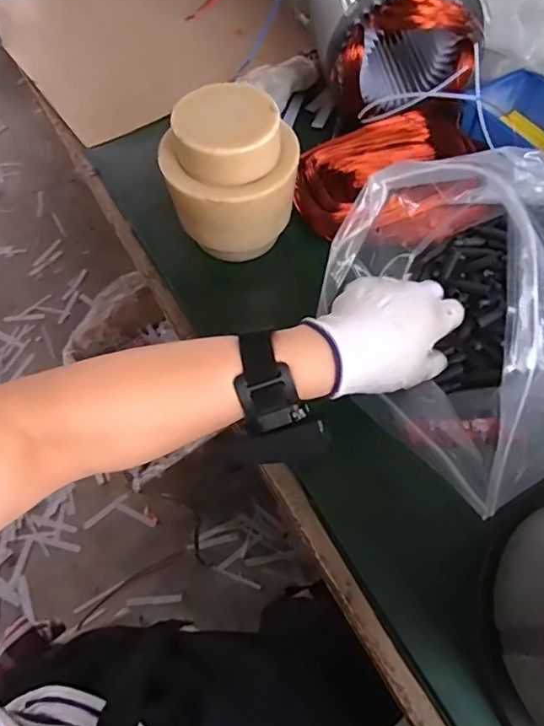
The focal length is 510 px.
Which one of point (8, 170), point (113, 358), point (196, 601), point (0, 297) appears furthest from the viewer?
point (8, 170)

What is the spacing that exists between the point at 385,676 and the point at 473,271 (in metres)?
0.314

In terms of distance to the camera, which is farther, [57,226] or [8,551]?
[57,226]

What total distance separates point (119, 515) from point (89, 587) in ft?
0.505

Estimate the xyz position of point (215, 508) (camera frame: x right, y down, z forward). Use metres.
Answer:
(-0.125, 0.322, 1.130)

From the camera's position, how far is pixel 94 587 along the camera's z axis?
1095 millimetres

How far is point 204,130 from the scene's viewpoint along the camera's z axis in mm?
388

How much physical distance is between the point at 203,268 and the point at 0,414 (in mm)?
253

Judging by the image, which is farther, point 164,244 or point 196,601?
point 196,601

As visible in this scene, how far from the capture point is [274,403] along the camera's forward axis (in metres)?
0.325

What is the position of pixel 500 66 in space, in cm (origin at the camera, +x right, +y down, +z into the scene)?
(25.2, -32.7, 54.9)

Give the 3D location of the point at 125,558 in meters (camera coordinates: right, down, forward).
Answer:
(-0.320, 0.427, 1.123)

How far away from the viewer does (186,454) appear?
0.948 metres

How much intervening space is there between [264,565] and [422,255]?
854 mm

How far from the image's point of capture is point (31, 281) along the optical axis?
1.546 m

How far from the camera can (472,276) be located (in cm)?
43.0

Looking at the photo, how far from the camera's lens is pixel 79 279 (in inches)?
59.29

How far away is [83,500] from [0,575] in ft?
0.719

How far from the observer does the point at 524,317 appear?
27.9 centimetres

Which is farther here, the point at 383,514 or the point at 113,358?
the point at 383,514

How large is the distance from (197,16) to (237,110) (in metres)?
0.438

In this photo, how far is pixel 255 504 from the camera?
3.750 feet

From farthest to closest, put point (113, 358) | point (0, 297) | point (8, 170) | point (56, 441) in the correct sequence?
point (8, 170) > point (0, 297) > point (113, 358) > point (56, 441)
